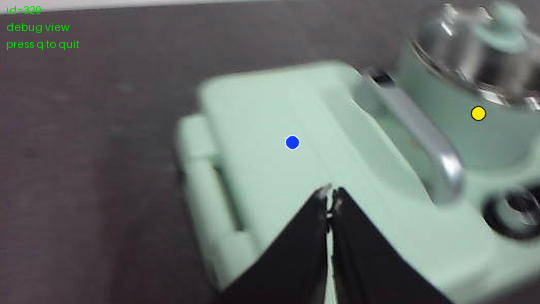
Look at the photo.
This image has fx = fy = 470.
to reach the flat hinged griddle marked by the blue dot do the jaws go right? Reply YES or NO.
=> NO.
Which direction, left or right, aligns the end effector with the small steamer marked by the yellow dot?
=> Right, I think.
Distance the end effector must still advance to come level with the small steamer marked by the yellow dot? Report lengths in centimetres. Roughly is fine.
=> Still 26 centimeters.
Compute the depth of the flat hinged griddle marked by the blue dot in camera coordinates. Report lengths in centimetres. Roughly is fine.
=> It's roughly 39 centimeters from the lens.
